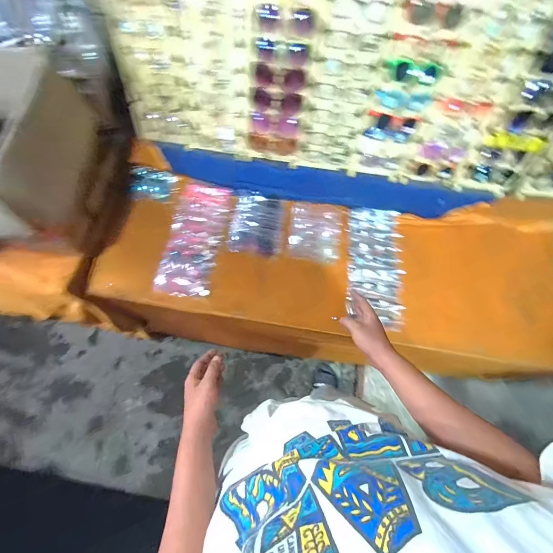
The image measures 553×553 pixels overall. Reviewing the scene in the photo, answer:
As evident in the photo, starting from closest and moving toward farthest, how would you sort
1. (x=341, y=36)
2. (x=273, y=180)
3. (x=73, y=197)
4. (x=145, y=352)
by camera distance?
1. (x=341, y=36)
2. (x=73, y=197)
3. (x=273, y=180)
4. (x=145, y=352)

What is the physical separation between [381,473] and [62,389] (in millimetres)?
1592

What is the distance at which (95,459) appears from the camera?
1.29m

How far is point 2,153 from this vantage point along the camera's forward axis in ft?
1.87

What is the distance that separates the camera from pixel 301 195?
0.96 meters

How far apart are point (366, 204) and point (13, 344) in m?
1.65

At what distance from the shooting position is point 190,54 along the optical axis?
745 millimetres

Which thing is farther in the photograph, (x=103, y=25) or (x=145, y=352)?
(x=145, y=352)

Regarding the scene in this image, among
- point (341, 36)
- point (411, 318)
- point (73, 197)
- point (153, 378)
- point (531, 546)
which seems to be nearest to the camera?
point (531, 546)

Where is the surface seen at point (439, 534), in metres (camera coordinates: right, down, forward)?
(0.100, 0.158, 0.183)

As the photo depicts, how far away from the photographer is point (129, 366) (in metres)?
1.40

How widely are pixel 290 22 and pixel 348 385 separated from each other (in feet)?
4.45

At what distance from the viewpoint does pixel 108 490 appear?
1224 millimetres

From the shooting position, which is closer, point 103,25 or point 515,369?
point 103,25

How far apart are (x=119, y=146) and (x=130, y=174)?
0.283 ft

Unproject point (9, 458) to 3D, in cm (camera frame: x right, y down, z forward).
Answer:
(-112.7, 76.9, 125.8)

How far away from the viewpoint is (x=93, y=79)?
826 mm

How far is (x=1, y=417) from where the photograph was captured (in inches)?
51.15

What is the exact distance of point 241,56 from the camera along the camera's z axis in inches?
29.20

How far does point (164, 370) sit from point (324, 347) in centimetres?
73.3

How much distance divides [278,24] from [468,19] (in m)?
0.40

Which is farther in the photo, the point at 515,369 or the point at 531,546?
the point at 515,369

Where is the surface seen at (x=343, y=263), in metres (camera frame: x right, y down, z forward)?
(0.196, -0.038, 0.875)
